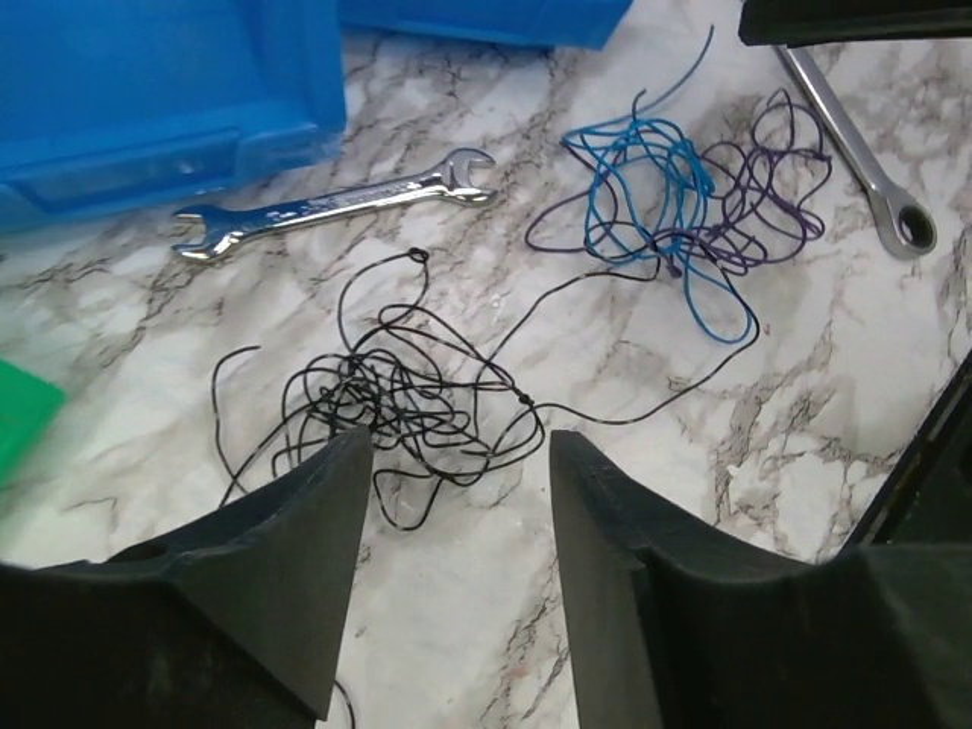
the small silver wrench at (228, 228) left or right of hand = left
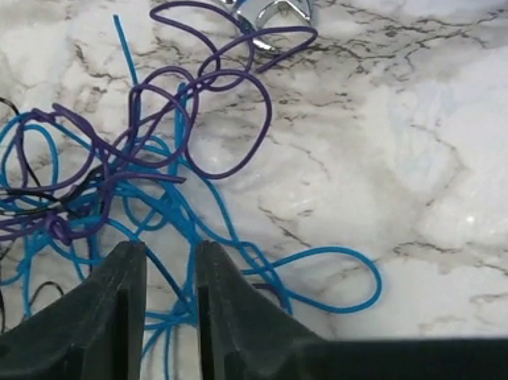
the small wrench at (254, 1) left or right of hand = right
